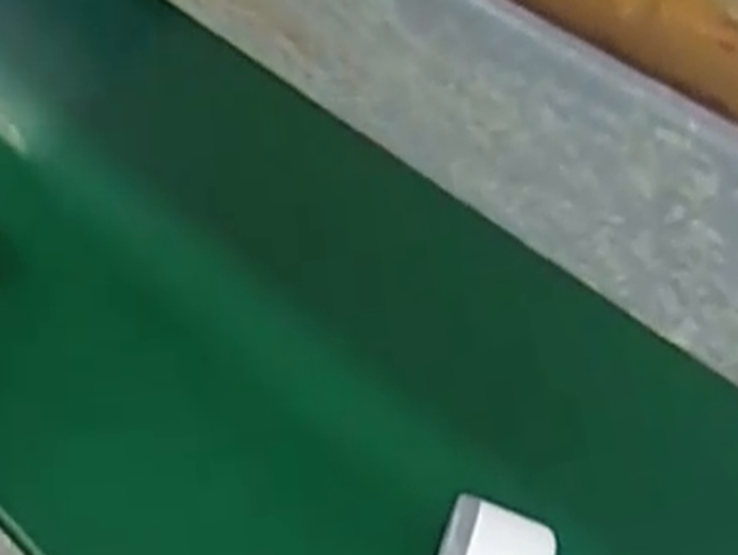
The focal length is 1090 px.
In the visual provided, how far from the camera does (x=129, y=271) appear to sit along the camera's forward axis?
754mm

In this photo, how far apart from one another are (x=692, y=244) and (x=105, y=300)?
26.84 inches

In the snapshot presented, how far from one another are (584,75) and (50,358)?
2.302 feet

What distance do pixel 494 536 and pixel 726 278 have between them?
1.749ft

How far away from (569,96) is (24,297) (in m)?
0.711

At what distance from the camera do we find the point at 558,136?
0.112 m

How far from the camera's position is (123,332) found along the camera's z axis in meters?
0.747

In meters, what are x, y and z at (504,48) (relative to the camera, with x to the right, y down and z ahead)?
(0.013, -0.023, 0.110)

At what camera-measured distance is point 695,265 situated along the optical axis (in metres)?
0.113

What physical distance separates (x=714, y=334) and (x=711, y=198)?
20mm

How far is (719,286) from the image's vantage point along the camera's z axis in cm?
11.4

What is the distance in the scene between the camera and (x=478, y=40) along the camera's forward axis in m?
0.112

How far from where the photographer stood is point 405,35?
0.394 feet

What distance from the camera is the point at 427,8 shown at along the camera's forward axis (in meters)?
0.115

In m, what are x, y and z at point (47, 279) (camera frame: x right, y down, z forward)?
(-0.229, 0.002, 0.763)

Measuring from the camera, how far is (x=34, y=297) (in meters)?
0.762

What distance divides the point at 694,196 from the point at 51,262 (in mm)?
708

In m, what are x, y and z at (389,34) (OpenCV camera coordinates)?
(0.002, -0.027, 0.122)
